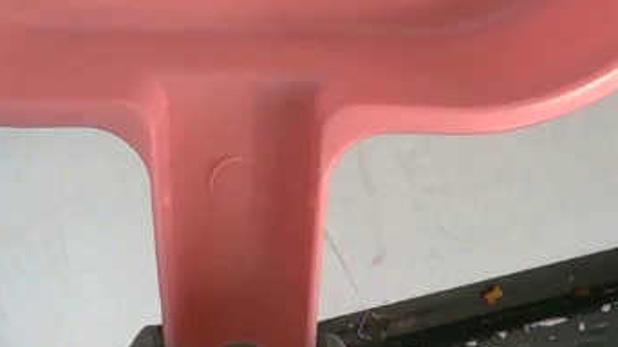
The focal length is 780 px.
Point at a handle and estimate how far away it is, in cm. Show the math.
Location: (237, 168)
Edge pixels: (163, 302), (315, 312)
Size in the image = √((315 − 163)² + (312 − 302)²) = 152 px
Physical size ≈ 2.5 cm
Distance = focal length × physical size / size in the image = 780 × 2.5 / 152 = 12.8 cm
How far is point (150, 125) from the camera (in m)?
0.115
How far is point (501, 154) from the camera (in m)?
0.387
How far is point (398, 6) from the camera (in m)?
0.126
